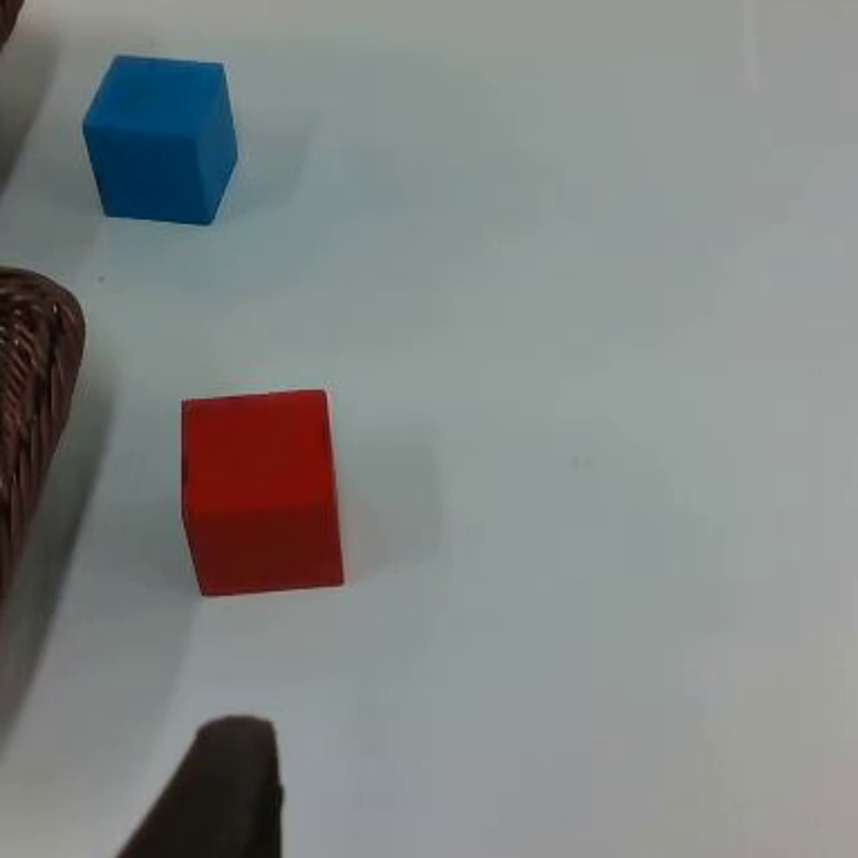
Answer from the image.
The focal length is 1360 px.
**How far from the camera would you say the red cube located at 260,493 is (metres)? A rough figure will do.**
0.43m.

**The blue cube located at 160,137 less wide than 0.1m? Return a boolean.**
True

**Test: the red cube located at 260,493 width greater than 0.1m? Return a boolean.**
False

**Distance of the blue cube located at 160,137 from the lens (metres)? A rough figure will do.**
0.56m.

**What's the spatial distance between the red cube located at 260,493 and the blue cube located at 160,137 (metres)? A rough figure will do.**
0.19m.

